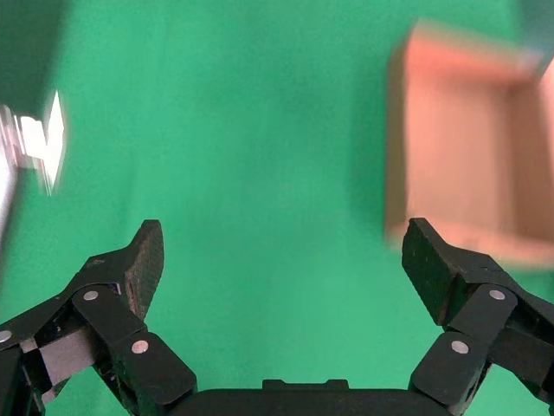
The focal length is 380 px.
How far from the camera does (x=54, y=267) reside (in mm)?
321

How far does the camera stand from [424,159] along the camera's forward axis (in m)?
0.436

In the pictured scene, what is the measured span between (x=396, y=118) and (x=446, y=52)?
0.112 meters

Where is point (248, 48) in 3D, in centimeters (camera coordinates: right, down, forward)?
(-3.2, -18.0, 42.9)

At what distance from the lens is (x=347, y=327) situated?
366 mm

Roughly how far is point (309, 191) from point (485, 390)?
26.5 cm

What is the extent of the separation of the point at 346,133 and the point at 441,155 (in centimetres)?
11.4

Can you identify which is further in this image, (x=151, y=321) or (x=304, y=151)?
(x=304, y=151)

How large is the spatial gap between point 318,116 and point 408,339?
25.1 cm

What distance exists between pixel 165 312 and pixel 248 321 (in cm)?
7.5

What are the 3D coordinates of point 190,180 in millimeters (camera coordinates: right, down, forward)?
(-85, -27, 370)

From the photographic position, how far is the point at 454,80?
0.480m

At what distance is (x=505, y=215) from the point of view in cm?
44.1

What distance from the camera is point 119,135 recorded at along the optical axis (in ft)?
1.202

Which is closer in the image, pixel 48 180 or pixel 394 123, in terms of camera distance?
pixel 48 180

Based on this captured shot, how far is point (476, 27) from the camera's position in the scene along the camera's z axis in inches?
20.52

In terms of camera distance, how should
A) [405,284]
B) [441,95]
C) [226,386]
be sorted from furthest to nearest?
[441,95] → [405,284] → [226,386]

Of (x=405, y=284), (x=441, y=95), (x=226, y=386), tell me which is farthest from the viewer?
(x=441, y=95)

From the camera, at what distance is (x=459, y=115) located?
465 millimetres

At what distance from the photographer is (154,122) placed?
14.90 inches

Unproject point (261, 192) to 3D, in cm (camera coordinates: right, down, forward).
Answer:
(-1.6, -1.5, 38.4)

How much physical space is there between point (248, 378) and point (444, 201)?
0.281m
